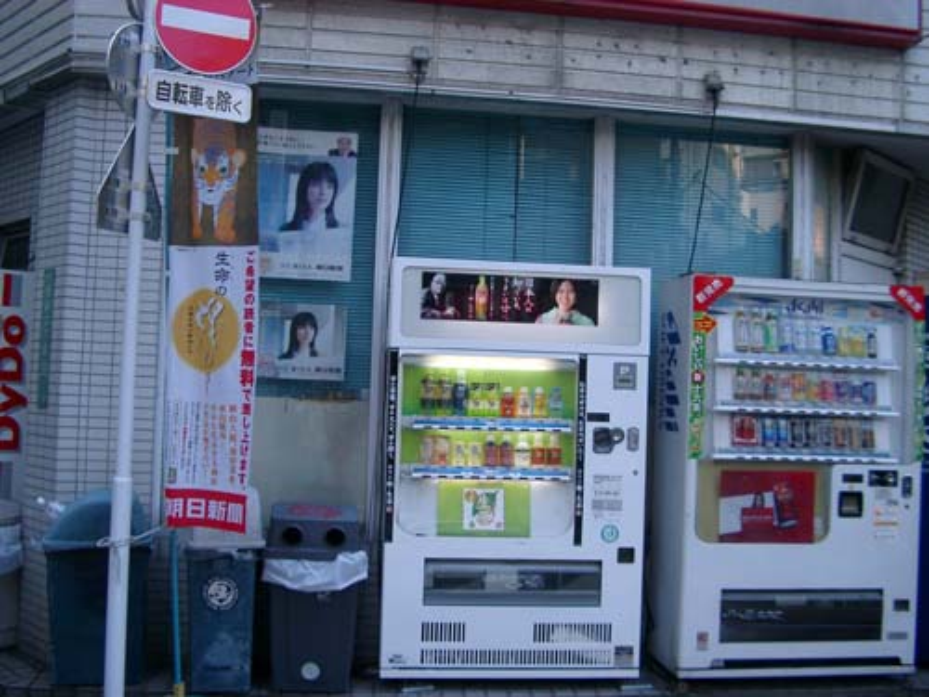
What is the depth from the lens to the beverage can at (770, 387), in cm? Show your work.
Edge pixels: (769, 371), (770, 400)
Actual span parallel to the image plane ≈ 19.6 cm
Span in the image = √((770 - 769)² + (400 - 371)²) = 29 px
Focal length ≈ 940 px
Depth = focal length · actual span / span in the image = 940 · 19.6 / 29 = 635.3 cm
